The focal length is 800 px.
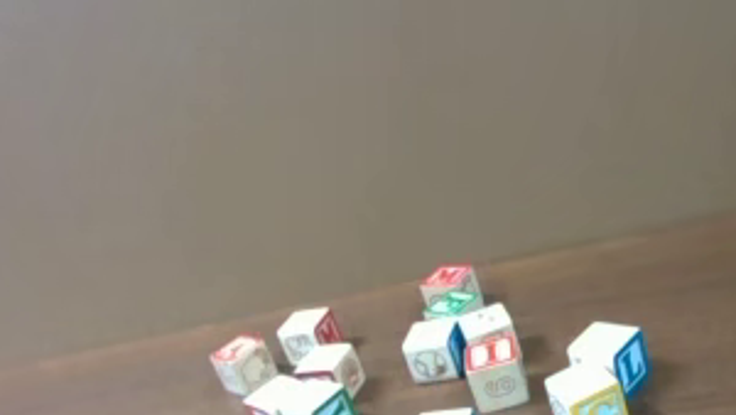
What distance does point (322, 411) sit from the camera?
0.464 meters

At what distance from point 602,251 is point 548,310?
87 millimetres

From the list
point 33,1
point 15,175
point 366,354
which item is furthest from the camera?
point 15,175

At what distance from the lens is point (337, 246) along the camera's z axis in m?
0.672

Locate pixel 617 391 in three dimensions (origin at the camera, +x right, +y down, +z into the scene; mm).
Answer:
(124, 92, 378)

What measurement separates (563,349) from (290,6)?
313 mm

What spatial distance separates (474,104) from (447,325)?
0.594 ft

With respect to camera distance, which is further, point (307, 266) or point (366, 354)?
point (307, 266)

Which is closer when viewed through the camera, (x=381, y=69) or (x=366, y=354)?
(x=366, y=354)

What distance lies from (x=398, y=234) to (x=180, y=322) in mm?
225

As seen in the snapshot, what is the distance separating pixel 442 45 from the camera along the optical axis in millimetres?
583

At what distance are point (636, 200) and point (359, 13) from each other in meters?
0.246

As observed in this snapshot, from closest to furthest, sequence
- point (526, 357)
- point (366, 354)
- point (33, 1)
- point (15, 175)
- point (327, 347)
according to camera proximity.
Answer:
point (526, 357), point (327, 347), point (366, 354), point (33, 1), point (15, 175)

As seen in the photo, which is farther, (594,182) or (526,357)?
(594,182)

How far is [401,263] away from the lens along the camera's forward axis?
66.3cm

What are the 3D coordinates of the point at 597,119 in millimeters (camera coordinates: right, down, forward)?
(169, -65, 574)

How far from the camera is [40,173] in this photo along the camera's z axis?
0.713 metres

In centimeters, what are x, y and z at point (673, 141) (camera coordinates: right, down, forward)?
(22.5, -5.0, 56.5)

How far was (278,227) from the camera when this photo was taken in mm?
678

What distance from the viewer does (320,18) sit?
0.599 m

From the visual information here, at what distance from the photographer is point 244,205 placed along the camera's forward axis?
0.677 metres

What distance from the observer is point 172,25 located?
63.0cm
